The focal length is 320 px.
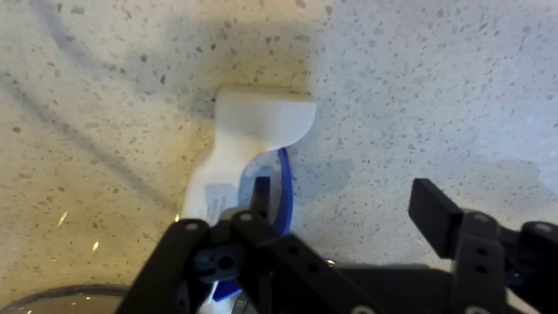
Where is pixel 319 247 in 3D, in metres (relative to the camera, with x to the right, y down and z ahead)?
(0.026, 0.061, 0.217)

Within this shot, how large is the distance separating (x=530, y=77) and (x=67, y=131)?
24.6cm

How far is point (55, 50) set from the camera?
13.3 cm

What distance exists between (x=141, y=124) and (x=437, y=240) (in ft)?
0.48

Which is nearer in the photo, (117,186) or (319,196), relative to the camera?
(117,186)

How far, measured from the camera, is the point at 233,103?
14.7 cm

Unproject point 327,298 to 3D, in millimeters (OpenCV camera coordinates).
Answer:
(10, 32, 72)

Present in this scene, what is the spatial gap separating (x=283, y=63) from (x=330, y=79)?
0.03 meters

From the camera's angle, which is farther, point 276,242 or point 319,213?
point 319,213

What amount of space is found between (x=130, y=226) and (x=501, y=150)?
231mm

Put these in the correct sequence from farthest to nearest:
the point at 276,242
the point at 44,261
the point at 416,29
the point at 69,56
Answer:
the point at 44,261, the point at 416,29, the point at 69,56, the point at 276,242

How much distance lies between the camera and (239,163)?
15.7 centimetres

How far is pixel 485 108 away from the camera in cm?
18.6

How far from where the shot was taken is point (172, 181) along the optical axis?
0.17 metres

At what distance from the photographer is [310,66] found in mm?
155

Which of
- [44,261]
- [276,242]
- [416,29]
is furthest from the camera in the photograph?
[44,261]

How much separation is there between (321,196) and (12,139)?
0.16m

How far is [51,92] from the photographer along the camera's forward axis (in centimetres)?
14.1

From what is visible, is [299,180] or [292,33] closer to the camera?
[292,33]

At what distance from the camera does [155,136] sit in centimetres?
15.9

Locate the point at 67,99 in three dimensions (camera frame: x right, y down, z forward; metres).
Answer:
(-0.095, -0.027, 0.143)

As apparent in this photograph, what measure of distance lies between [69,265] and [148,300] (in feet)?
0.47

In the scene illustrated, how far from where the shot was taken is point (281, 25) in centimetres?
14.4
